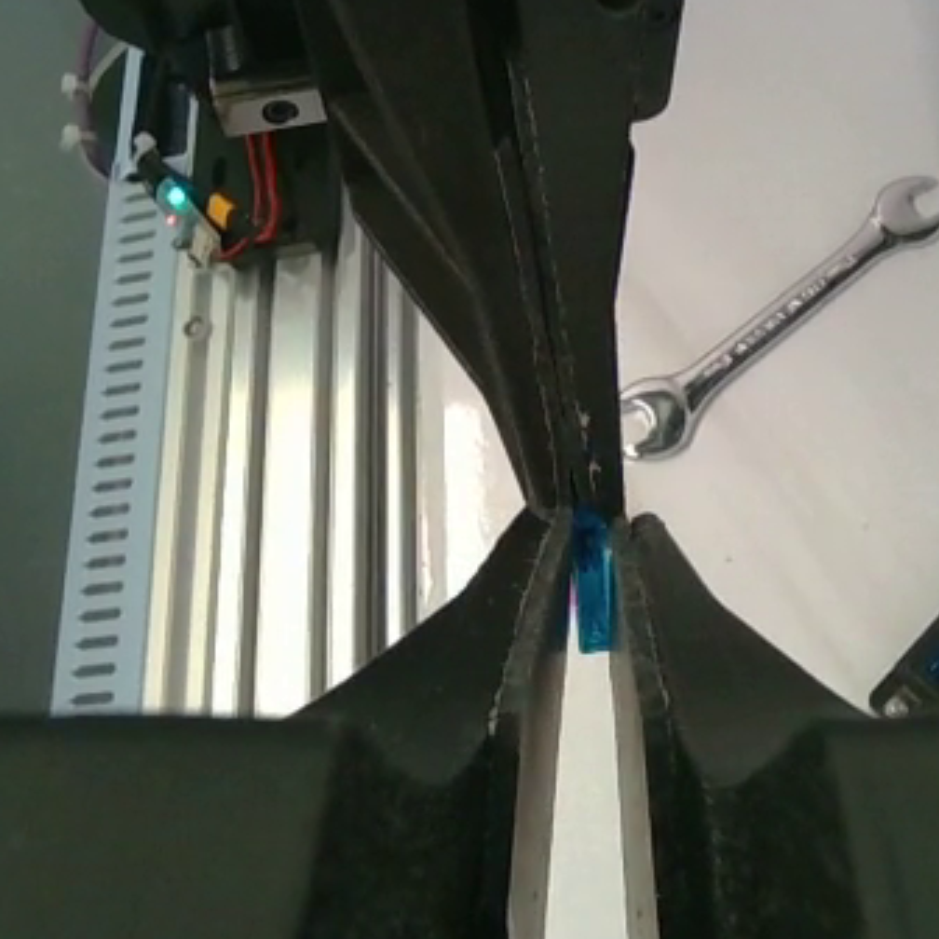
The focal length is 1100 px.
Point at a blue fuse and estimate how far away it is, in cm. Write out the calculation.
Pixel: (591, 588)
Edge pixels: (593, 512), (593, 652)
Apparent size = 652 − 512 = 140 px
Actual size ≈ 2.0 cm
Depth = focal length × actual size ÷ apparent size = 1100 × 2.0 ÷ 140 = 15.7 cm
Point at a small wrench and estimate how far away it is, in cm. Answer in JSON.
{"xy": [660, 409], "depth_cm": 41.5}
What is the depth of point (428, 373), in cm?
45.1
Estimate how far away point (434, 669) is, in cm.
8.8
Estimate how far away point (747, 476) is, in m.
0.403
